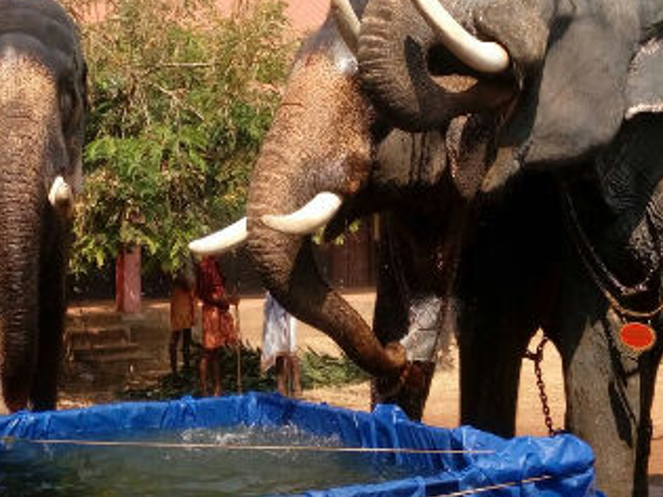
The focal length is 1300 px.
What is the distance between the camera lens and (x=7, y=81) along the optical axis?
5.78 m

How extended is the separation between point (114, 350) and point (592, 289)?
8203mm

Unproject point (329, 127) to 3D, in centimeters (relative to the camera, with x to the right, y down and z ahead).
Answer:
(-1, -47, 500)

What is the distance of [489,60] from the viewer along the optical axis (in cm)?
468

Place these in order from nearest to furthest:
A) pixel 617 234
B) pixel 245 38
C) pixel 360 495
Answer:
pixel 360 495, pixel 617 234, pixel 245 38

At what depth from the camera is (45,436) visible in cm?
577

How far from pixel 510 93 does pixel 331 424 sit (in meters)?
1.73

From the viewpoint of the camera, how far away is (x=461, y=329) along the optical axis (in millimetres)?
6338

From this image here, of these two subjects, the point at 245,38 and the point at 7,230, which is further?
the point at 245,38

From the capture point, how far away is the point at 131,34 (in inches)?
429

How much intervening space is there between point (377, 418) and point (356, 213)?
33.9 inches

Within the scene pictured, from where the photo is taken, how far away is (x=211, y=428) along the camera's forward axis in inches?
239

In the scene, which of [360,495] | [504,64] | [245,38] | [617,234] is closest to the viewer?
[360,495]

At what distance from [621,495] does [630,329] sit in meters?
0.78

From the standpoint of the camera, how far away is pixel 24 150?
222 inches

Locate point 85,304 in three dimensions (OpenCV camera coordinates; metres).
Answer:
(-3.03, 0.69, 15.86)

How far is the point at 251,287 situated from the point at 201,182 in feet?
23.1

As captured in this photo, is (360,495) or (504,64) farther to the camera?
(504,64)

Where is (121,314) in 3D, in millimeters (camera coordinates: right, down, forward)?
(-2328, 735, 14267)

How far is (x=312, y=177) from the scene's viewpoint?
4.93 meters

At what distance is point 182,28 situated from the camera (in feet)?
36.5

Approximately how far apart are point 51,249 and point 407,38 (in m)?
2.30

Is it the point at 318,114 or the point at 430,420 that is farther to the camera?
the point at 430,420
